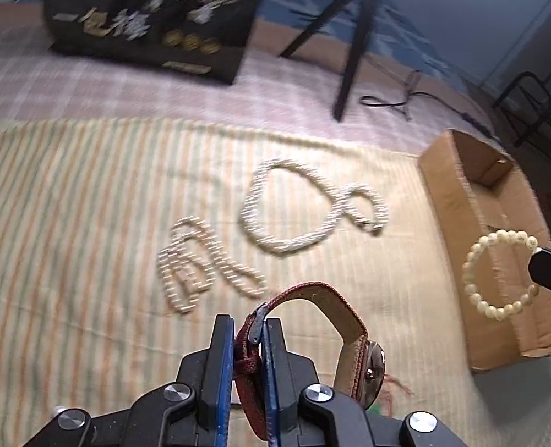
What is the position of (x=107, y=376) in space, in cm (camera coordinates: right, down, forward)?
(-10.1, 9.3, 17.2)

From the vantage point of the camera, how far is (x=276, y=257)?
25.7cm

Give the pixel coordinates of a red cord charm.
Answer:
(388, 399)

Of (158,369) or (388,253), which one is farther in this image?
(388,253)

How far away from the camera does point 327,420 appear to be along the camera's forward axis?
0.211 ft

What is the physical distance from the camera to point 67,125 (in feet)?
0.803

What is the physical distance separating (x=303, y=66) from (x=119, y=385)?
1.394 ft

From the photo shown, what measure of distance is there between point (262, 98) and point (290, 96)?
0.039 meters

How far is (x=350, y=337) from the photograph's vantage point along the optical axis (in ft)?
0.446

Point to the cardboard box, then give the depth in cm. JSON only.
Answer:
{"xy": [497, 202], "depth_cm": 42.0}

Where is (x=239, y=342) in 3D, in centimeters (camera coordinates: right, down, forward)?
(-1.2, 3.9, 10.6)

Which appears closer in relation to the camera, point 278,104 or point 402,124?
point 278,104

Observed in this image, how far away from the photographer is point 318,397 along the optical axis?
0.236 ft

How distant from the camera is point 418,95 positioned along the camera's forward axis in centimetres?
51.3

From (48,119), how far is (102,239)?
0.428 ft

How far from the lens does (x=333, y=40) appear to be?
513mm

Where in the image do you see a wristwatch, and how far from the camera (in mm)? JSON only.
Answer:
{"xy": [346, 334], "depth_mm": 138}

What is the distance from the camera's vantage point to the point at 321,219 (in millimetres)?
293

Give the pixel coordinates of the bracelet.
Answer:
[498, 274]

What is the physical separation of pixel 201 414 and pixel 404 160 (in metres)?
0.380

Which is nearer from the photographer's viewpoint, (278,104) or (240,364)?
(240,364)
